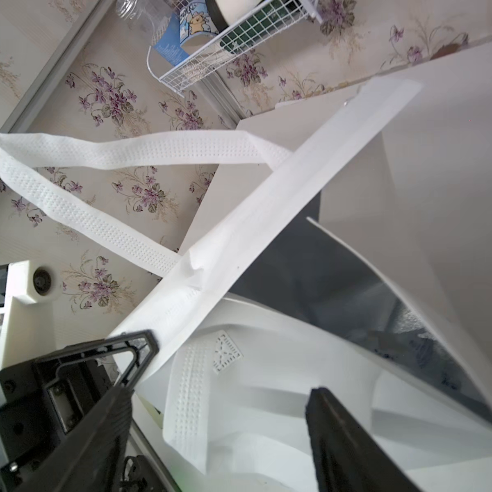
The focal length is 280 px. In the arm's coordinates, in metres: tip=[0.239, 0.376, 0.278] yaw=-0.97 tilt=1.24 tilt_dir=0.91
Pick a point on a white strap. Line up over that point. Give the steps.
White strap: pixel (26, 151)
Going straight down, the gripper lands at: (403, 449)
Gap right in the picture ≈ -0.068 m
Gap up in the picture ≈ 0.110 m
Picture right, in the arm's axes = (cos(yaw), sin(yaw)) = (cos(-0.97), sin(-0.97)) = (0.565, -0.825)
Picture up, in the arm's axes = (-sin(yaw), cos(yaw)) = (0.825, 0.565)
Move = gap right · picture right + gap up · picture up = -0.068 · (0.565, -0.825) + 0.110 · (0.825, 0.565) = (0.052, 0.118) m
New position = tip + move = (0.239, 0.376) + (0.052, 0.118) = (0.291, 0.494) m
Distance to move = √(0.052² + 0.118²) = 0.129 m
Lined up before moving (within 0.02 m)? 0.129 ≥ 0.02, so no
